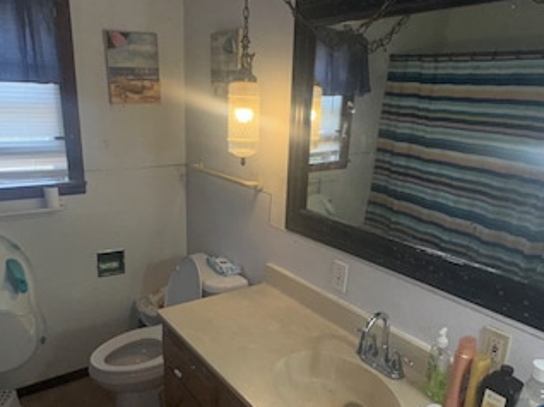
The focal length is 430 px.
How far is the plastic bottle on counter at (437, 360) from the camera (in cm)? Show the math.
Endpoints: (445, 326), (433, 402)
Physical size ≈ 21.0 cm
Size in the image = √((445 − 433)² + (402 − 326)²) = 77 px
Depth = focal length × physical size / size in the image = 430 × 21.0 / 77 = 117.3 cm
